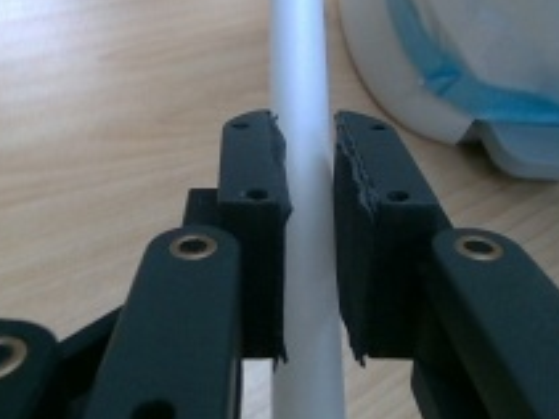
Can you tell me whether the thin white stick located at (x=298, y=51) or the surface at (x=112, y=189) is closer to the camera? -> The thin white stick located at (x=298, y=51) is closer to the camera.
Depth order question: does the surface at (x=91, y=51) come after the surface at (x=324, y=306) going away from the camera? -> yes
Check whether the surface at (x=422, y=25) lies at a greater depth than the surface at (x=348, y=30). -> no
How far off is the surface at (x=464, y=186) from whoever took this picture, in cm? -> About 29.9 cm.
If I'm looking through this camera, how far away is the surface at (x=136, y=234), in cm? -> Approximately 24.0 cm.
